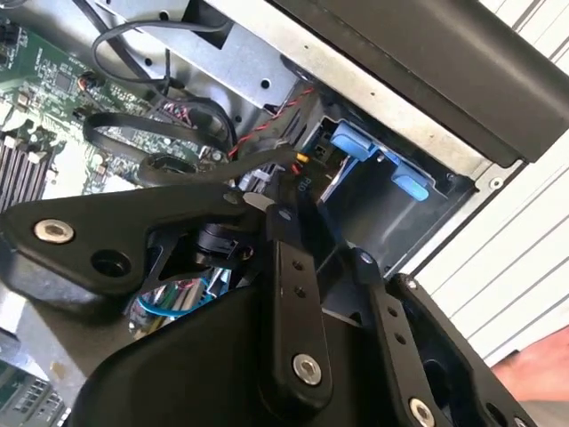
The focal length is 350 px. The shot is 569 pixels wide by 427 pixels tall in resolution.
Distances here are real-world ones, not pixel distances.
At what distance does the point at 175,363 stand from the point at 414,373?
5.0 centimetres

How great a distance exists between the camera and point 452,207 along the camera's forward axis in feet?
0.49

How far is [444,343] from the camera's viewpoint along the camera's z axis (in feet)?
0.32

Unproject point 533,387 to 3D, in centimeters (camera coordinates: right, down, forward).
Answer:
(36.4, 25.5, 50.7)

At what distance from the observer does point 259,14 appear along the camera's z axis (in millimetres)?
117

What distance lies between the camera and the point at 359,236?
8.71 inches

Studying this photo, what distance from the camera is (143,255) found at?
7.6 cm

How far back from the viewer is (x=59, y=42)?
27.2cm

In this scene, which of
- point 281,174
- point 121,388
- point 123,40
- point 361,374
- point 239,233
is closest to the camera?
point 121,388

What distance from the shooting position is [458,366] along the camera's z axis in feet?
0.30

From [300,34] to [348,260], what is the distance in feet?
0.26

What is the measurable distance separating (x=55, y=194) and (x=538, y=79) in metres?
0.36

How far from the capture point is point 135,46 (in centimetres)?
27.3

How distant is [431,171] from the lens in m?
0.15

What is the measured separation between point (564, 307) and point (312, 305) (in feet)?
1.31

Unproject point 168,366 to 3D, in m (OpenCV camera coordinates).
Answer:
(-0.020, 0.027, 0.062)

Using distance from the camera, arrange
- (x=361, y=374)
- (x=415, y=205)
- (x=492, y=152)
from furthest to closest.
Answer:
(x=415, y=205) → (x=492, y=152) → (x=361, y=374)

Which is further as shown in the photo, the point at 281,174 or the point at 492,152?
the point at 281,174

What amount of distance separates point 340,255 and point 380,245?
0.08 meters

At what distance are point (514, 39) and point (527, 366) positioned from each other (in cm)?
56.3

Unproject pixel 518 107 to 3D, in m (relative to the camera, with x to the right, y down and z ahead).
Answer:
(0.085, -0.038, 0.125)

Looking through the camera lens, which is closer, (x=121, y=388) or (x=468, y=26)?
(x=121, y=388)

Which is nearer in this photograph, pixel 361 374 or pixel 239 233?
pixel 361 374
